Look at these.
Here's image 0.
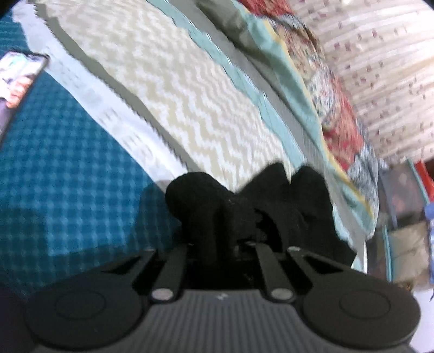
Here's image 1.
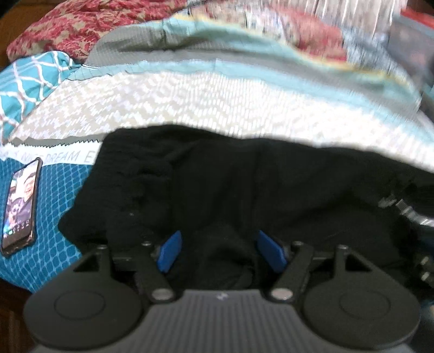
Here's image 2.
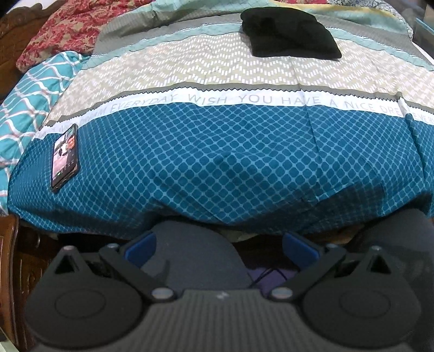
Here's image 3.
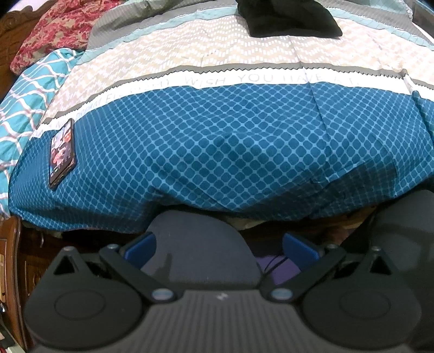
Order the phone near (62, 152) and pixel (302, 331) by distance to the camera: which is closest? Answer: Pixel (302, 331)
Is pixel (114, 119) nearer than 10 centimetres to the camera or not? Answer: No
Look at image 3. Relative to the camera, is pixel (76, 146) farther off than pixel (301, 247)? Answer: Yes
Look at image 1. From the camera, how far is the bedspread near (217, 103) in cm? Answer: 32.0 centimetres
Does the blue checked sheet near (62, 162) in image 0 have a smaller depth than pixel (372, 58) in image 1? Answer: Yes
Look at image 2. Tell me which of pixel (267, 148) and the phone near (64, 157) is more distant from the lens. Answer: The phone near (64, 157)
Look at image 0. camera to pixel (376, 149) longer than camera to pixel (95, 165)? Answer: Yes
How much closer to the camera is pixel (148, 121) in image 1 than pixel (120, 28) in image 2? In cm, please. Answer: 24.1 centimetres
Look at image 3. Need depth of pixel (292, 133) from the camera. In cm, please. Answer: 19.5 centimetres
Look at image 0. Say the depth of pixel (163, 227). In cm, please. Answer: 17.0 centimetres
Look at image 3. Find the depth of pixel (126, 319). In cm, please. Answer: 4.3 centimetres
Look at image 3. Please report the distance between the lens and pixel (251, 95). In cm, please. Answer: 24.1 centimetres
